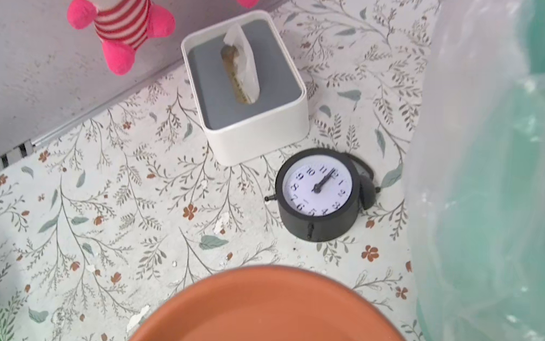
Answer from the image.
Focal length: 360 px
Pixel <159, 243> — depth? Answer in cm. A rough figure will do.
41 cm
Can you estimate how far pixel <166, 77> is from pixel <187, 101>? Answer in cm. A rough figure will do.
7 cm
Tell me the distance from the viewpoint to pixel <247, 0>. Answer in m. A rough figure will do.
0.59 m
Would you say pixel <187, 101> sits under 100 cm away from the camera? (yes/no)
yes
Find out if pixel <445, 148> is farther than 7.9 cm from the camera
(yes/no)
yes
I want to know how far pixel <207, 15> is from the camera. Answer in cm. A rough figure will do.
66 cm
